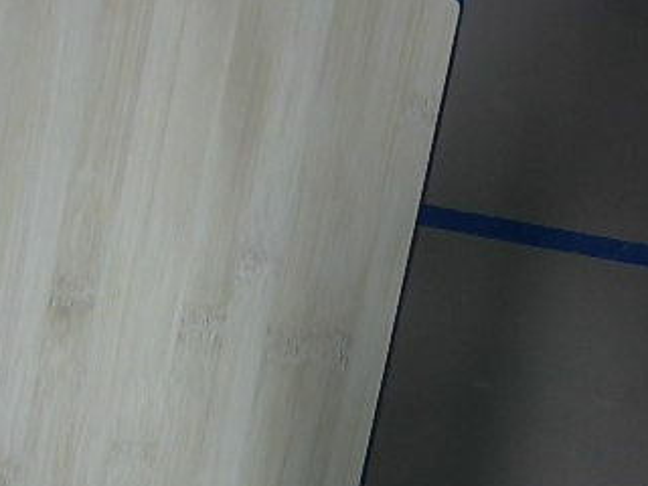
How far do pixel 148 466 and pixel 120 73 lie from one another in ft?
0.575

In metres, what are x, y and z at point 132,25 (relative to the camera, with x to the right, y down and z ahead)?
(-0.080, -0.092, 0.399)

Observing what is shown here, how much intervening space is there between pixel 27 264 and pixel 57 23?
0.104 m

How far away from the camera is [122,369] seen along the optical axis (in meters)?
0.420

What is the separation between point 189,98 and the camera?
1.324ft

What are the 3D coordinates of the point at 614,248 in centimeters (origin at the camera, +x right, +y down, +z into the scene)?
(13.3, 0.2, 42.4)

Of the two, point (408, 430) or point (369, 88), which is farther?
point (408, 430)

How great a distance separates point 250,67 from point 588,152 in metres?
0.155

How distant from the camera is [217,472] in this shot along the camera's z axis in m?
0.429

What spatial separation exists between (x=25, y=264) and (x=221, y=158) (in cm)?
9.7

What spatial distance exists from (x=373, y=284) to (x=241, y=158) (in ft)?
0.264

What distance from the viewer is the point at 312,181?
1.346ft

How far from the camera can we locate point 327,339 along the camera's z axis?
16.58 inches

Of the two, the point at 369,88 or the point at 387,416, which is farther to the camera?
the point at 387,416

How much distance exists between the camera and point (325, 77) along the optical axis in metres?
0.404

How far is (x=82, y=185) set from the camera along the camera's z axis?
40.7 cm

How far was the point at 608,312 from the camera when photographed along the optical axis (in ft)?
1.406

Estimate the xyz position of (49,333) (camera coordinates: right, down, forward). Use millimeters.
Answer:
(-121, 40, 416)

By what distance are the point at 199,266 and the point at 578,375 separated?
182 mm

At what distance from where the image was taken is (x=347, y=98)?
406 millimetres
